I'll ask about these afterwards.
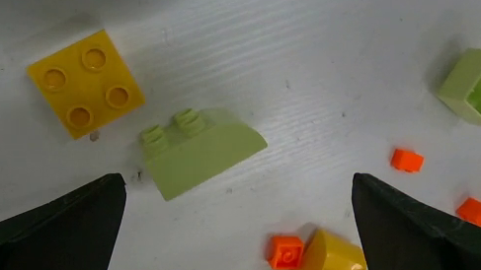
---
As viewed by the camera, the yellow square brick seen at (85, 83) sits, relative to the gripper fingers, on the left.
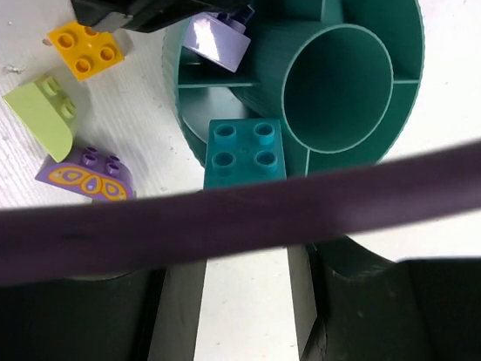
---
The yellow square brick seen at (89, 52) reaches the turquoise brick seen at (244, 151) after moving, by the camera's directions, 0.10 meters right, 0.06 meters down and 0.07 meters back.
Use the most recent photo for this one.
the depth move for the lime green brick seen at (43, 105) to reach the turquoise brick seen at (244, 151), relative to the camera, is closer
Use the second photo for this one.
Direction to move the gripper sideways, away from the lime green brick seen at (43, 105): right.
